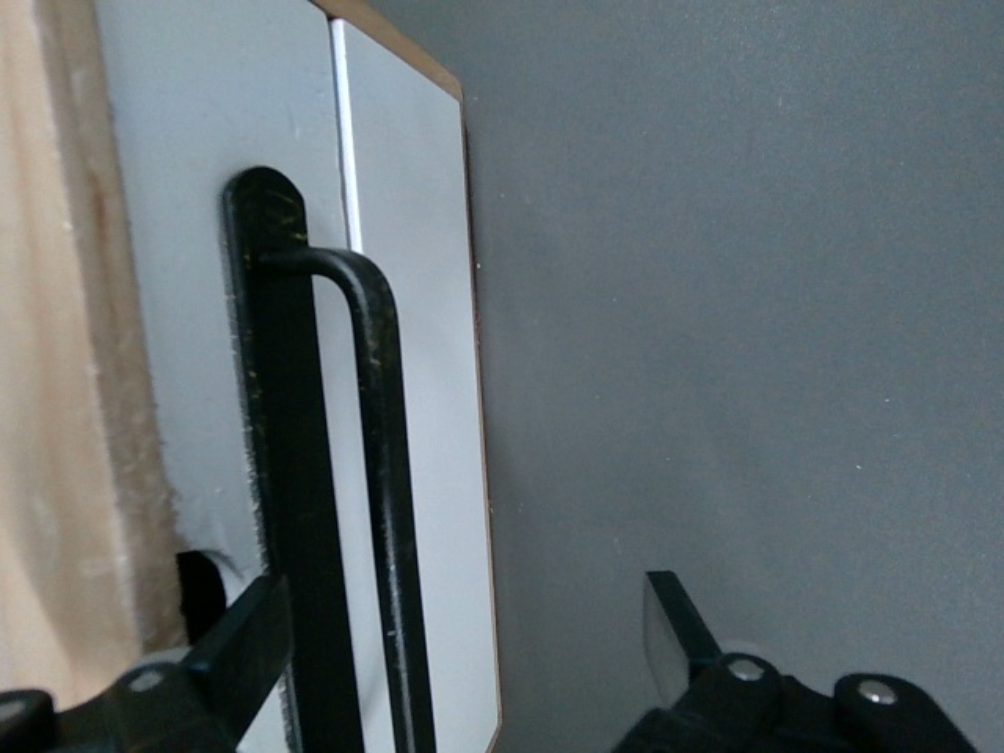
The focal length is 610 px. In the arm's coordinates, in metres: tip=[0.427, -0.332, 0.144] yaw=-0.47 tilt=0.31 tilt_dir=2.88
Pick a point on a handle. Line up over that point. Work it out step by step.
Handle: pixel (267, 215)
Spot straight below the gripper: (576, 460)
Gap right in the image ≈ -0.050 m
Gap up in the image ≈ 0.107 m
Image right, in the arm's axes = (cos(yaw), sin(yaw)) = (cos(-0.47), sin(-0.47)) = (0.892, -0.453)
Image up, in the arm's axes = (-sin(yaw), cos(yaw)) = (0.453, 0.892)
Move = gap right × image right + gap up × image up = -0.050 × (0.892, -0.453) + 0.107 × (0.453, 0.892) = (0.004, 0.118) m
Target = tip + move = (0.427, -0.332) + (0.004, 0.118) = (0.431, -0.214) m
Distance to move = √(0.004² + 0.118²) = 0.118 m
Lined up already (within 0.02 m)? 0.118 ≥ 0.02, so no
